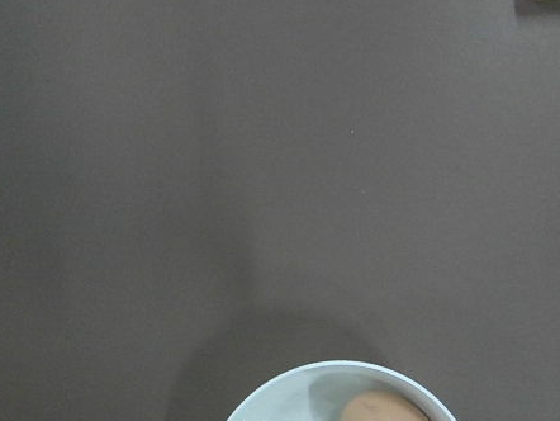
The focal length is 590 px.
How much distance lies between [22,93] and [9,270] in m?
0.093

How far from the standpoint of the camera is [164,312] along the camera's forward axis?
0.302m

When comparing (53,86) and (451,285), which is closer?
(451,285)

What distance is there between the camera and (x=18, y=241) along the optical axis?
31.0 centimetres

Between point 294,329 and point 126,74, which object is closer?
point 294,329

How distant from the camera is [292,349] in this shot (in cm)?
29.5

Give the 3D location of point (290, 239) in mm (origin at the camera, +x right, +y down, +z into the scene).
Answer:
(6, 15, 302)

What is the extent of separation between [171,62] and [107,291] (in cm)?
12.3

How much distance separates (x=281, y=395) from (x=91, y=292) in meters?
0.111

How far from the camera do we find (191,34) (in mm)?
318

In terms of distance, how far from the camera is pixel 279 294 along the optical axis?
0.299m

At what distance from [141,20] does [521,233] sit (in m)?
0.226

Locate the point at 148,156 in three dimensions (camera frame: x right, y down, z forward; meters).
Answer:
(-0.068, -0.028, 0.312)

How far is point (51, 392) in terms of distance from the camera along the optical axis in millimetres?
300

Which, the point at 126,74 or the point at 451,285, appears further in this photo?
the point at 126,74

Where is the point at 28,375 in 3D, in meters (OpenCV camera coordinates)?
(-0.128, 0.085, 0.302)

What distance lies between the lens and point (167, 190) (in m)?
0.309

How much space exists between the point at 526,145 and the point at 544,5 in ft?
0.244

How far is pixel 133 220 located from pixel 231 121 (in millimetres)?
72

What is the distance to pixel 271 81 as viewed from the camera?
313 millimetres

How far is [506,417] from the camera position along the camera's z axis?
0.285 m
